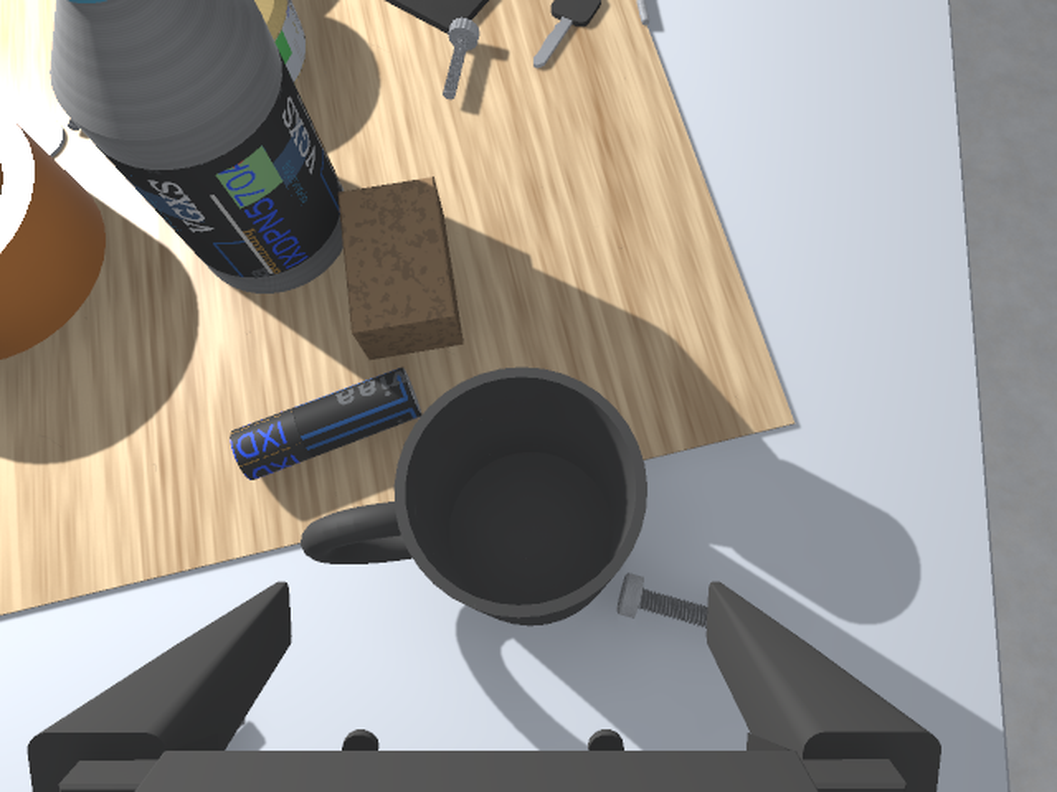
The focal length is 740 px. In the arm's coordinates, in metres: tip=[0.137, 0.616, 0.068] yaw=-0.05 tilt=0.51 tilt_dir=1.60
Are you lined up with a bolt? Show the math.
Bolt: pixel (658, 603)
Where the gripper would land: (505, 615)
Gap right in the picture: about 0.049 m
Gap up in the picture: about 0.007 m
Picture right, in the arm's axes = (cos(yaw), sin(yaw)) = (cos(-0.05), sin(-0.05)) = (0.999, -0.050)
Picture up, in the arm's axes = (-sin(yaw), cos(yaw)) = (0.050, 0.999)
Move = gap right * picture right + gap up * picture up = 0.049 * (0.999, -0.050) + 0.007 * (0.050, 0.999) = (0.049, 0.005) m
Target = tip + move = (0.137, 0.616) + (0.049, 0.005) = (0.186, 0.621) m
Distance to move = sqrt(0.049^2 + 0.005^2) = 0.049 m
Lined up (within 0.02 m)? 0.049 >= 0.02, so no
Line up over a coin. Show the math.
Coin: pixel (47, 134)
Where the gripper would land: (505, 615)
Gap right in the picture: about -0.226 m
Gap up in the picture: about 0.221 m
Picture right, in the arm's axes = (cos(yaw), sin(yaw)) = (cos(-0.05), sin(-0.05)) = (0.999, -0.050)
Picture up, in the arm's axes = (-sin(yaw), cos(yaw)) = (0.050, 0.999)
Move = gap right * picture right + gap up * picture up = -0.226 * (0.999, -0.050) + 0.221 * (0.050, 0.999) = (-0.215, 0.232) m
Target = tip + move = (0.137, 0.616) + (-0.215, 0.232) = (-0.078, 0.848) m
Distance to move = sqrt((-0.215)^2 + 0.232^2) = 0.316 m
Lined up before the move (within 0.02 m)? 0.316 >= 0.02, so no
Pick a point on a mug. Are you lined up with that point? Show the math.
Mug: pixel (506, 499)
Where the gripper would land: (505, 615)
Gap right in the picture: about -0.006 m
Gap up in the picture: about 0.046 m
Picture right, in the arm's axes = (cos(yaw), sin(yaw)) = (cos(-0.05), sin(-0.05)) = (0.999, -0.050)
Picture up, in the arm's axes = (-sin(yaw), cos(yaw)) = (0.050, 0.999)
Move = gap right * picture right + gap up * picture up = -0.006 * (0.999, -0.050) + 0.046 * (0.050, 0.999) = (-0.004, 0.046) m
Target = tip + move = (0.137, 0.616) + (-0.004, 0.046) = (0.133, 0.662) m
Distance to move = sqrt((-0.004)^2 + 0.046^2) = 0.046 m
Lined up (within 0.02 m)? 0.046 >= 0.02, so no
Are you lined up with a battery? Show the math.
Battery: pixel (324, 424)
Where the gripper would land: (505, 615)
Gap right in the picture: about -0.075 m
Gap up in the picture: about 0.071 m
Picture right, in the arm's axes = (cos(yaw), sin(yaw)) = (cos(-0.05), sin(-0.05)) = (0.999, -0.050)
Picture up, in the arm's axes = (-sin(yaw), cos(yaw)) = (0.050, 0.999)
Move = gap right * picture right + gap up * picture up = -0.075 * (0.999, -0.050) + 0.071 * (0.050, 0.999) = (-0.071, 0.075) m
Target = tip + move = (0.137, 0.616) + (-0.071, 0.075) = (0.066, 0.691) m
Distance to move = sqrt((-0.071)^2 + 0.075^2) = 0.103 m
Lined up (within 0.02 m)? 0.103 >= 0.02, so no
